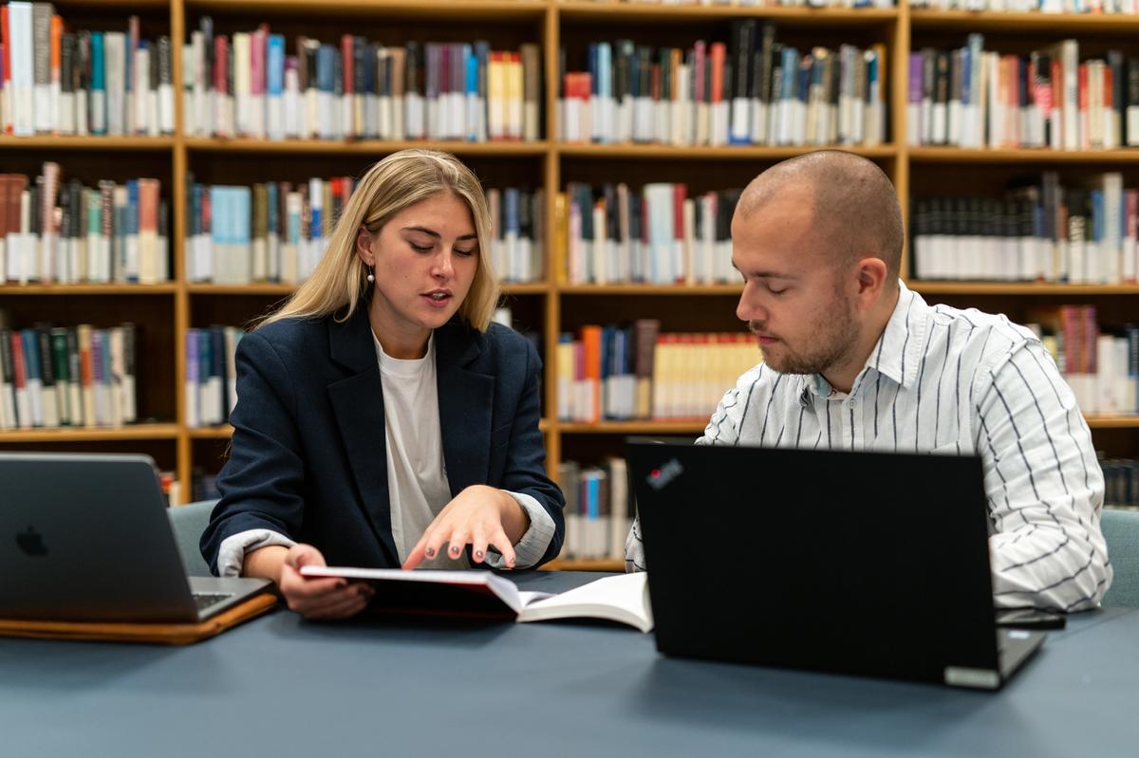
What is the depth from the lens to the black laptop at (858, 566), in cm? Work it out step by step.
Opposite edges: (651, 618), (1042, 636)
Physical span across the view ≈ 35.3 cm
Apparent span = sqrt((1042 - 651)^2 + (636 - 618)^2) = 391 px
Focal length ≈ 1100 px
Distance = focal length * physical span / apparent span = 1100 * 35.3 / 391 = 99.3 cm
